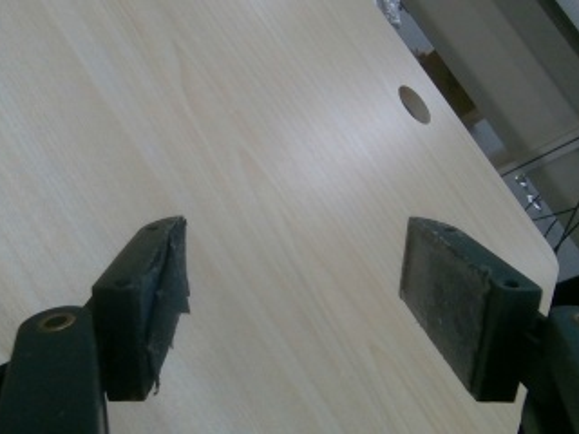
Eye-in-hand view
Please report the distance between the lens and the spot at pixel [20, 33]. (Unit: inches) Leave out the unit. 7.5
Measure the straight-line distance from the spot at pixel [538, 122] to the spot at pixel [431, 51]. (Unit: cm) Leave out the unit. 43.7
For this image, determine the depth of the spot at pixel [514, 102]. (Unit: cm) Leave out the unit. 92.5
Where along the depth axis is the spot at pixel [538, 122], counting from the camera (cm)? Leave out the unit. 90.6
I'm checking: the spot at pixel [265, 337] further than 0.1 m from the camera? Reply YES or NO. YES
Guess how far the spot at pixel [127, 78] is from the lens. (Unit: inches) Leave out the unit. 8.7
